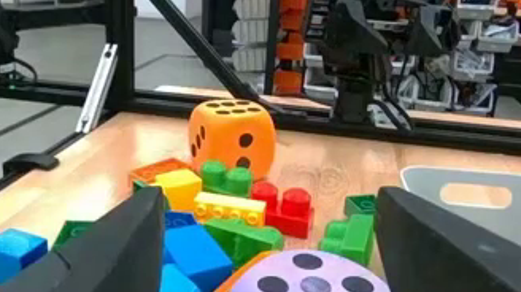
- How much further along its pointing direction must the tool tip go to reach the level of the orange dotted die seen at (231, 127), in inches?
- 16.5 inches along the approach axis.
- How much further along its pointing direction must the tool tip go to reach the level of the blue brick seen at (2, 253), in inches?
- 8.8 inches along the approach axis.
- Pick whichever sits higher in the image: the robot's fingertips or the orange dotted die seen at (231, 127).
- In the image, the orange dotted die seen at (231, 127) appears higher than the robot's fingertips.
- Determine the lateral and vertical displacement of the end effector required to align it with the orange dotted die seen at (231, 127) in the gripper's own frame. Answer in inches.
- Move the gripper 0.1 inches left and 5.8 inches down.
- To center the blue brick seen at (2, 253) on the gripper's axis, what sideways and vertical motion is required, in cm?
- Aligning the claw with the blue brick seen at (2, 253) in the gripper frame takes 17.5 centimetres left and 16.9 centimetres down.
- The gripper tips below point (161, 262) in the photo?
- No.
